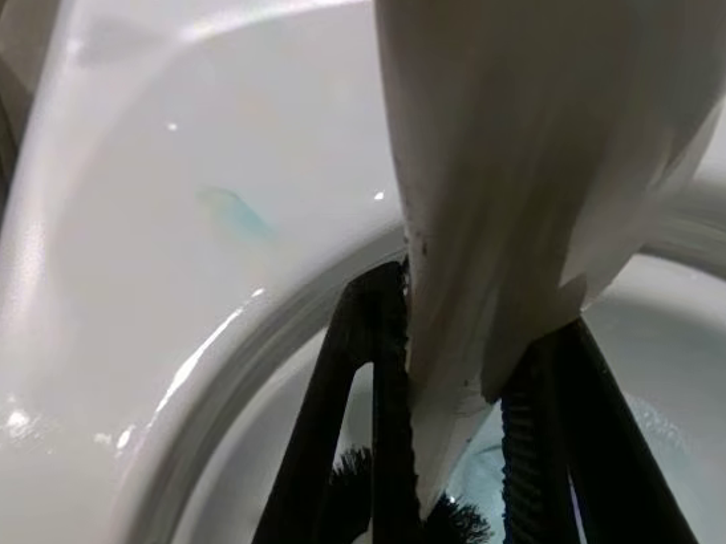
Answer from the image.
A string stretched from point (202, 17) to point (73, 271) would measure 8 cm.
Looking through the camera, point (73, 271) is about 24 cm away.
Given point (645, 350) and point (82, 372), the farther one from the lens is point (645, 350).
